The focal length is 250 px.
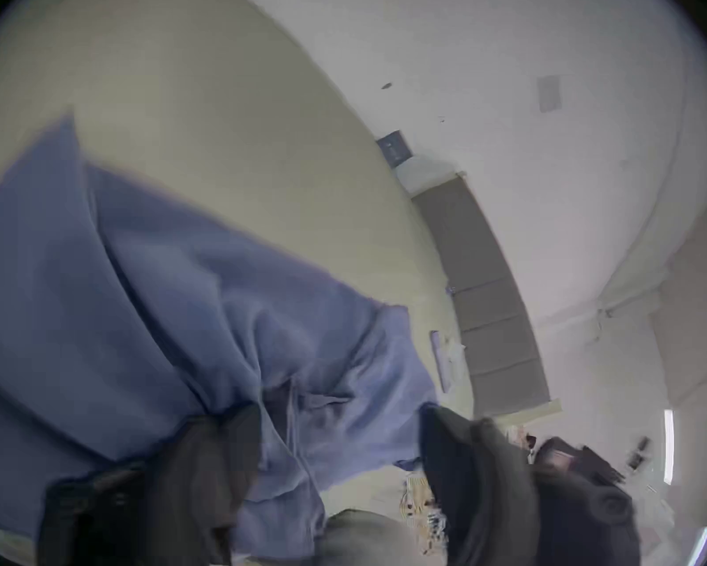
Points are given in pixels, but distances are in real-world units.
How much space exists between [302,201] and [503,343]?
817mm

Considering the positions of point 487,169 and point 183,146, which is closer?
point 183,146

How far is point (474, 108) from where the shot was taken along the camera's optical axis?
3.024 feet

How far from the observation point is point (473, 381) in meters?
0.750

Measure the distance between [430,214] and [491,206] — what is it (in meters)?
0.648

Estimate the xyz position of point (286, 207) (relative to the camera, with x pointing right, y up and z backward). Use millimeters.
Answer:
(-65, 75, -235)

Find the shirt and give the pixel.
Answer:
[125,307]

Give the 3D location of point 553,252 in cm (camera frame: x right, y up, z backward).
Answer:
(182.6, 31.8, -182.0)

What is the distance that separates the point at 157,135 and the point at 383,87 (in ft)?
3.485

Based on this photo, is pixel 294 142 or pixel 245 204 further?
pixel 294 142

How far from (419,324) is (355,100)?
0.955m

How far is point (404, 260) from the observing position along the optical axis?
58.0 centimetres

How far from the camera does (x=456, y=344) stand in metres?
0.760

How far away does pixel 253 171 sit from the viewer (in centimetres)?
20.6

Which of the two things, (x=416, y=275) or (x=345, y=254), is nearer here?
(x=345, y=254)

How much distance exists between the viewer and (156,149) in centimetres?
11.7

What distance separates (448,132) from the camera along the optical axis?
1044 millimetres

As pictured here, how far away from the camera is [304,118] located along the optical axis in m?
0.363
